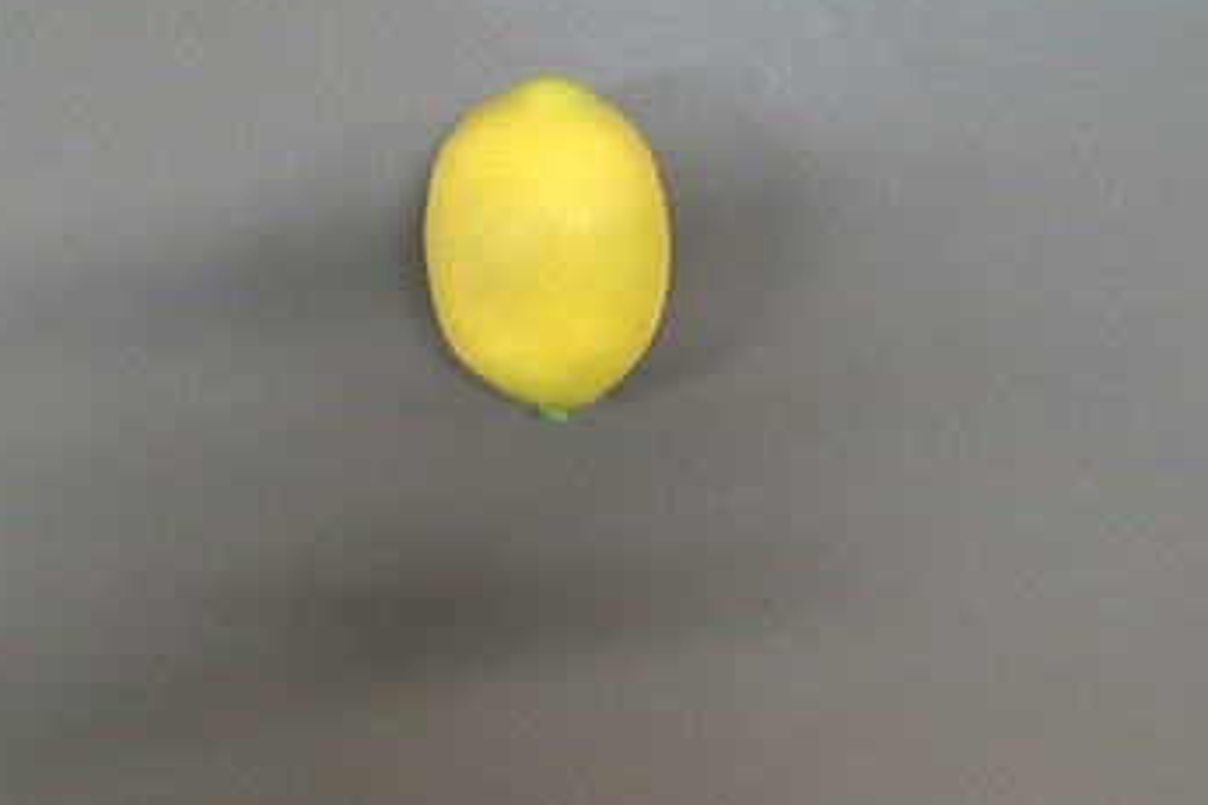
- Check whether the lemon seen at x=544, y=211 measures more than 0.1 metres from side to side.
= No.
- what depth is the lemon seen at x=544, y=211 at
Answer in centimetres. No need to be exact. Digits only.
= 34
